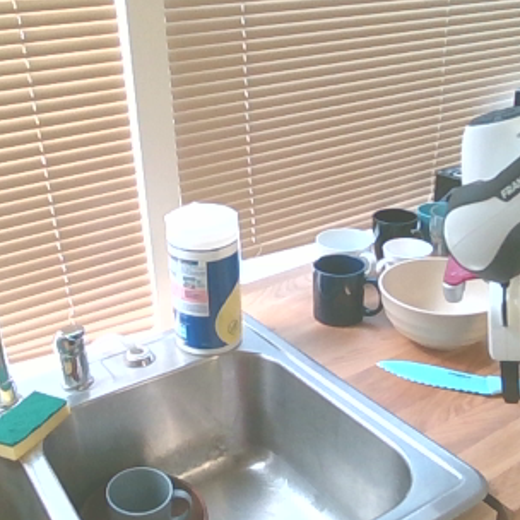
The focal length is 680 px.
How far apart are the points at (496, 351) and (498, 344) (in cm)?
0.9
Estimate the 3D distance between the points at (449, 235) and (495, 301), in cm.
12.6
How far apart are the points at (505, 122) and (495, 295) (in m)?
0.182
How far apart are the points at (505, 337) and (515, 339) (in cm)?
1.0
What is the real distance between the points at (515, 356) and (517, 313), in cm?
5.0
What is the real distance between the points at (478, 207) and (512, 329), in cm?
17.9
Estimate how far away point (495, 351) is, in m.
0.738
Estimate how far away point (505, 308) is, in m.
0.709
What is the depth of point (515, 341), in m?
0.725
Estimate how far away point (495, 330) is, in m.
0.730
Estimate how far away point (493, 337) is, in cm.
73.3
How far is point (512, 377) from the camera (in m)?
0.796
